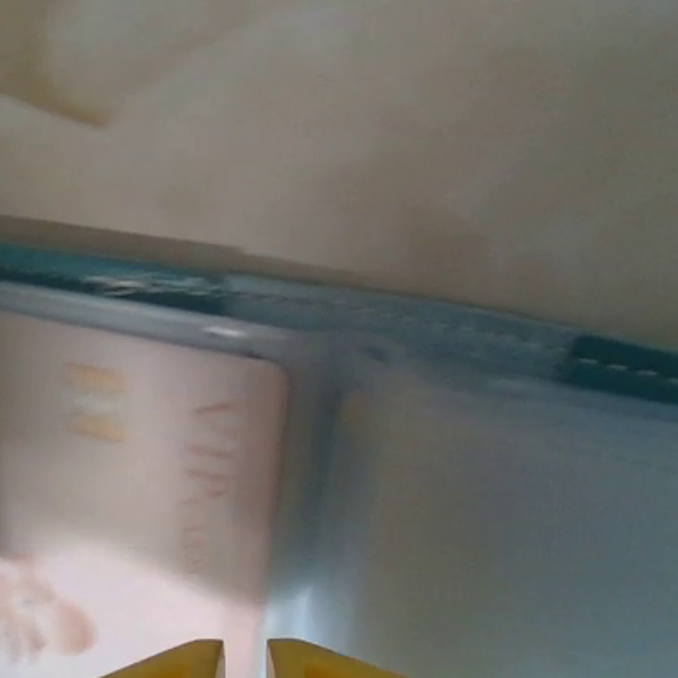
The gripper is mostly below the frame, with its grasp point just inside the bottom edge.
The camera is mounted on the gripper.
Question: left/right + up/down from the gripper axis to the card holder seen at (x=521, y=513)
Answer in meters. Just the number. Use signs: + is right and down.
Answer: (0.037, -0.021)

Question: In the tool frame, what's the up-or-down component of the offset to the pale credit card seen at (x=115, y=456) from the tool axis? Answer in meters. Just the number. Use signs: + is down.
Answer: -0.022

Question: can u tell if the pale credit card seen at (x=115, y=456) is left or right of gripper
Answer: left

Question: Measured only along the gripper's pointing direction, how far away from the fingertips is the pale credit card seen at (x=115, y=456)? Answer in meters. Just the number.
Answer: 0.022

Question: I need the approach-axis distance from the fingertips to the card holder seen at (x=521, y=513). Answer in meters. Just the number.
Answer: 0.008

